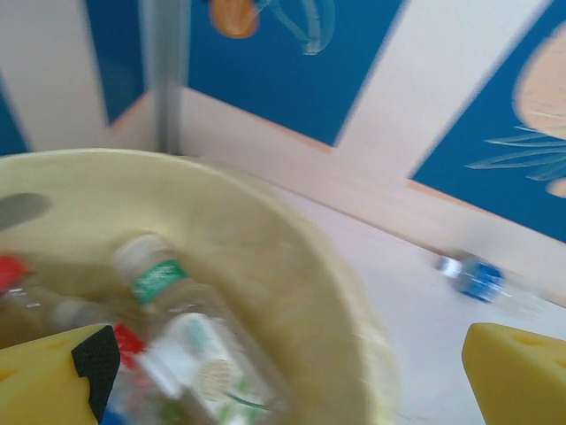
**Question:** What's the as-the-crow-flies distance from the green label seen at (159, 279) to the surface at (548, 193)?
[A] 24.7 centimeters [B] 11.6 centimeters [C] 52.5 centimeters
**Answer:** C

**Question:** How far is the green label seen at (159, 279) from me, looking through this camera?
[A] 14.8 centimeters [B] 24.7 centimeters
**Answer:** B

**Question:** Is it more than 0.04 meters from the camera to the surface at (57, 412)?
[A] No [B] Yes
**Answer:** B

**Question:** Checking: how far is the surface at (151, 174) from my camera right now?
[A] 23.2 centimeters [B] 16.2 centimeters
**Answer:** A

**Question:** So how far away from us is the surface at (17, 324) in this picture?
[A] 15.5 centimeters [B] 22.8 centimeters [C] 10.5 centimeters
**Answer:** B

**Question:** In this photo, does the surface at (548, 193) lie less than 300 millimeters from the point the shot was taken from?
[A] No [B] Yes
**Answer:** A

